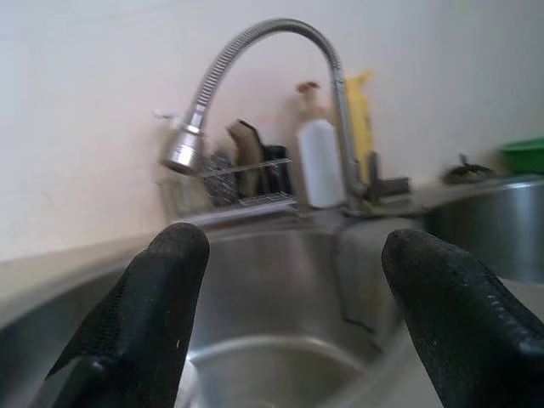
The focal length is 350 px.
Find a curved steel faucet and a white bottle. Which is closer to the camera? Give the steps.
Curved steel faucet: pixel (182, 155), depth ≈ 31.7 cm
White bottle: pixel (320, 157), depth ≈ 51.7 cm
Compare the depths: 31.7 < 51.7
Closer to the camera: curved steel faucet
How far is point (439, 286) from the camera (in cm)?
7.3
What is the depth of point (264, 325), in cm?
49.7
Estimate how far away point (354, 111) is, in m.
0.52
